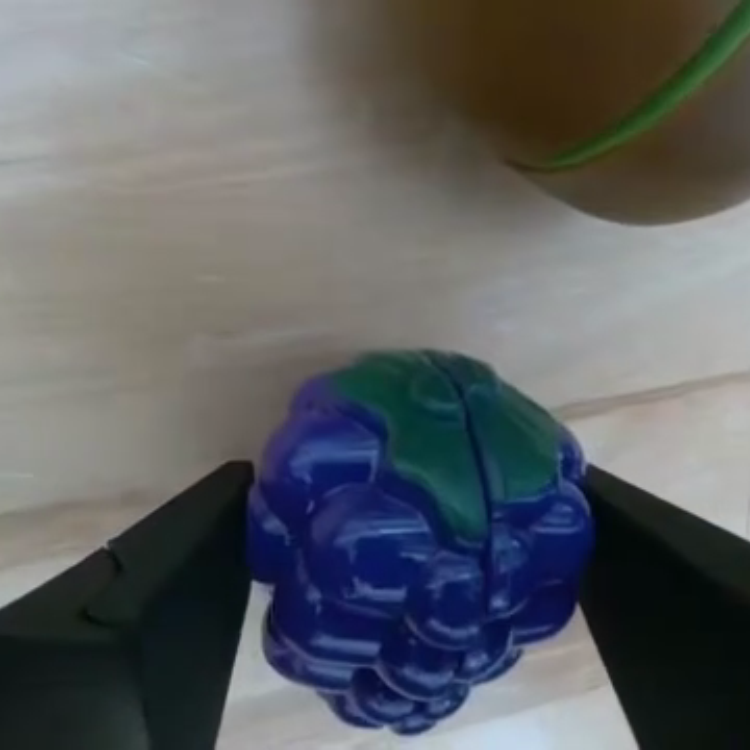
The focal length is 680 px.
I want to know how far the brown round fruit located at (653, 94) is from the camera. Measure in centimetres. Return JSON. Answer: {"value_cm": 7.2}
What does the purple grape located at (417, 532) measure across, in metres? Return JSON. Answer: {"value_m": 0.045}
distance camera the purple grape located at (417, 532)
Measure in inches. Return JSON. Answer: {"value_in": 3.2}
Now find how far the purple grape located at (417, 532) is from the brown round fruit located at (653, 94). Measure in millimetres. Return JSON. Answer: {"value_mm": 55}
